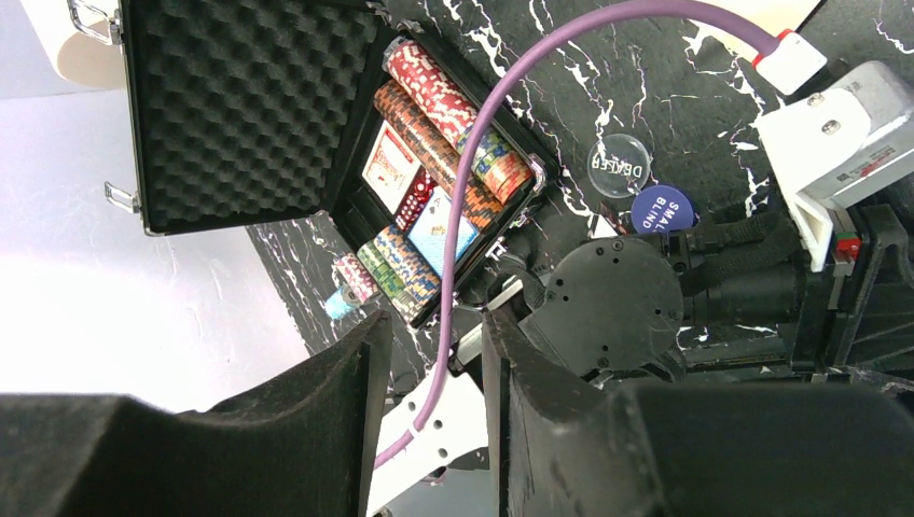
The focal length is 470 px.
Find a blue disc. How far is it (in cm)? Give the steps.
Pixel: (661, 207)
Opposite edges: (631, 210), (692, 207)
Span in pixels = √((692 − 631)² + (210 − 207)²) = 61 px
Real span ≈ 4.4 cm
Distance = focal length × real span ÷ span in pixels = 470 × 4.4 ÷ 61 = 33.9 cm
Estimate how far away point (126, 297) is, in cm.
81.7
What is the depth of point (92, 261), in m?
0.800
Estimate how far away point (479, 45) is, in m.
0.417
